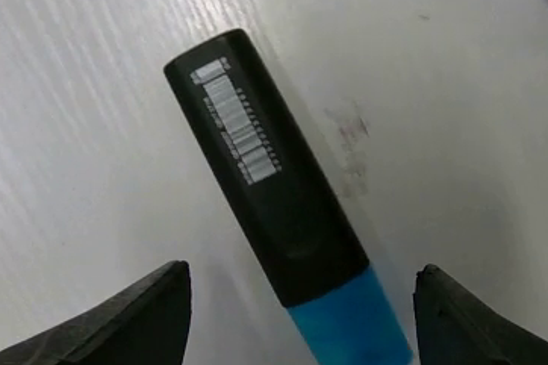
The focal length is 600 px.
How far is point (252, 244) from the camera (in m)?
0.162
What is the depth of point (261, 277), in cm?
17.6
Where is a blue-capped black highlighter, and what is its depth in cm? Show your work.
Pixel: (273, 184)
Edge pixels: (246, 237), (333, 190)
Span in pixels = √((333 − 246)² + (237 − 190)²) = 99 px
True span ≈ 2.7 cm
Distance = focal length × true span ÷ span in pixels = 600 × 2.7 ÷ 99 = 16.4 cm
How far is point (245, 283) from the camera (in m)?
0.176
